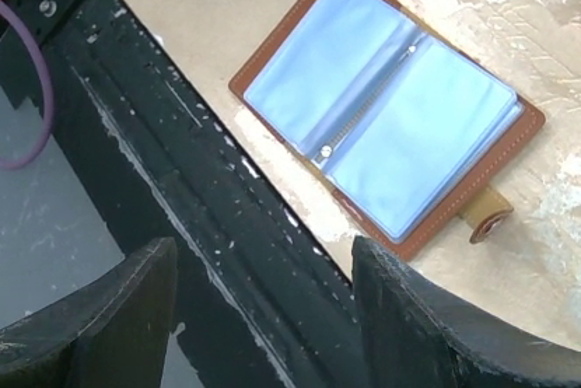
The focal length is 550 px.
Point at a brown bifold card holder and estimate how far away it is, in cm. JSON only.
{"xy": [468, 196], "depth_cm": 27.4}
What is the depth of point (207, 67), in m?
0.369
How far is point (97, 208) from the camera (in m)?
0.393
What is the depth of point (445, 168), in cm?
27.7
